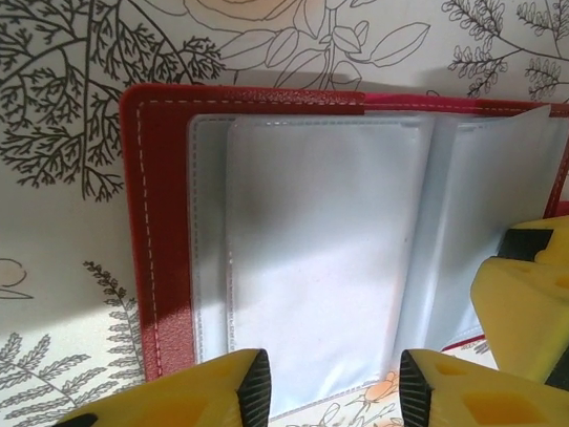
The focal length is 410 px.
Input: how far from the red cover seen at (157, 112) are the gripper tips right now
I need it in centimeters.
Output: About 6.8 cm.
